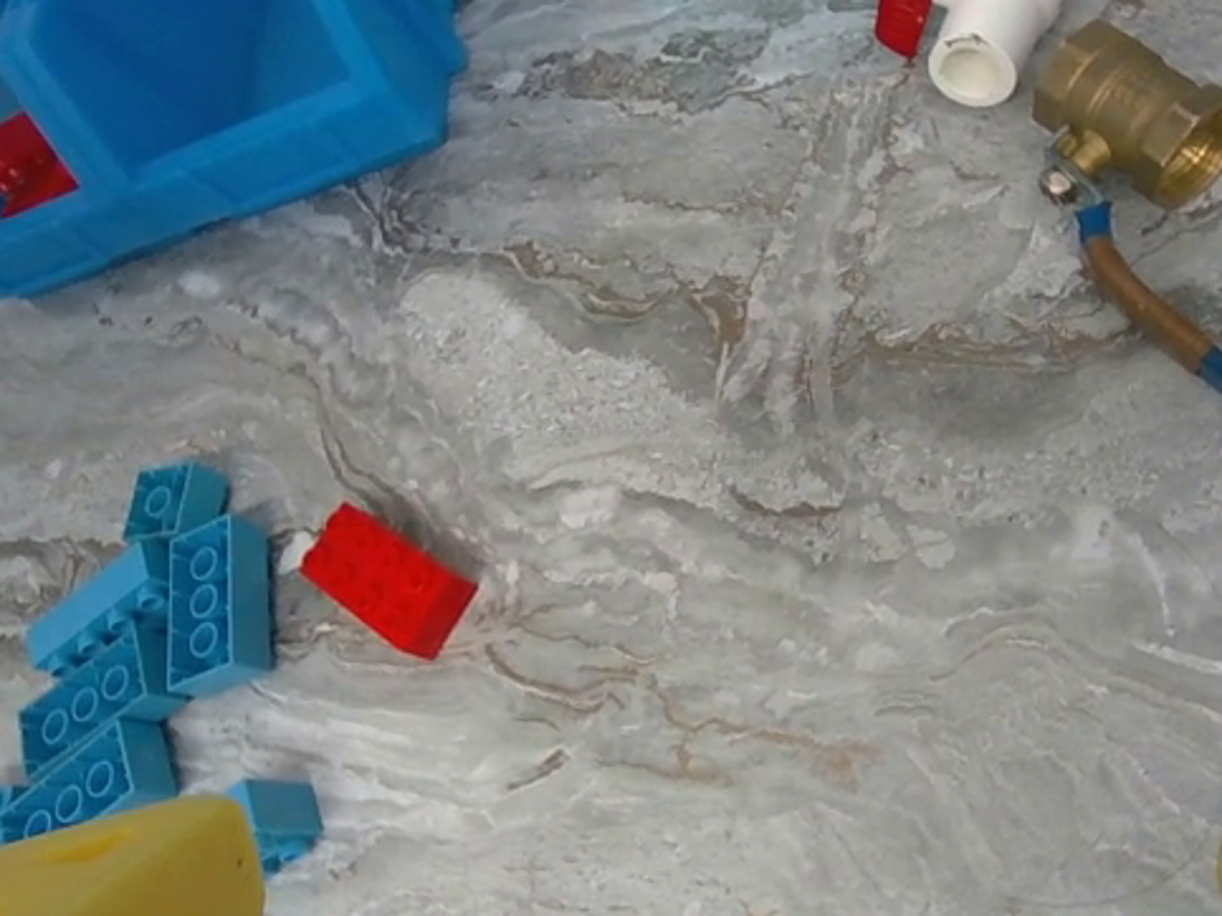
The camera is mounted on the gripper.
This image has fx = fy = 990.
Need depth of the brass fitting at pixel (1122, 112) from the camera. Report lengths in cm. 29.9 centimeters
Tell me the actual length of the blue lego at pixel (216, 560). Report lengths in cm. 7.0 centimeters
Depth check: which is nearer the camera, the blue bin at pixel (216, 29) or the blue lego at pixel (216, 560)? the blue lego
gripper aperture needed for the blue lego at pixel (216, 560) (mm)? 39 millimeters
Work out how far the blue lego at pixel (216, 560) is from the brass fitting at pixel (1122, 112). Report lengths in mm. 363 millimeters
